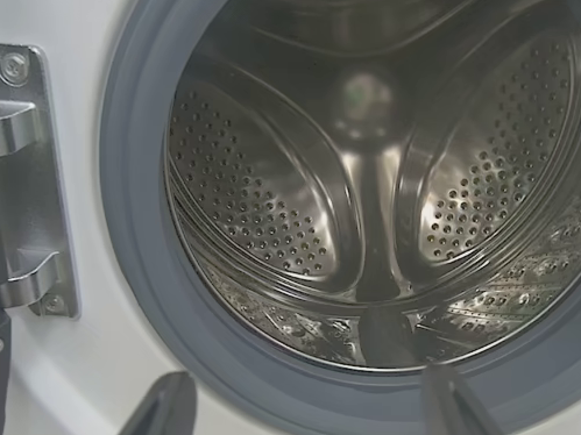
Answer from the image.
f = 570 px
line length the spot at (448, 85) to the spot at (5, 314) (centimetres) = 44
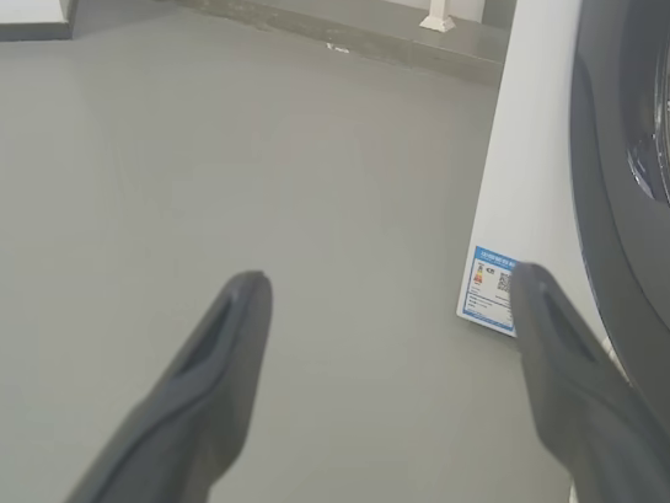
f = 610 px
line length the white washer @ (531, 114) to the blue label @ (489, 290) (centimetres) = 23
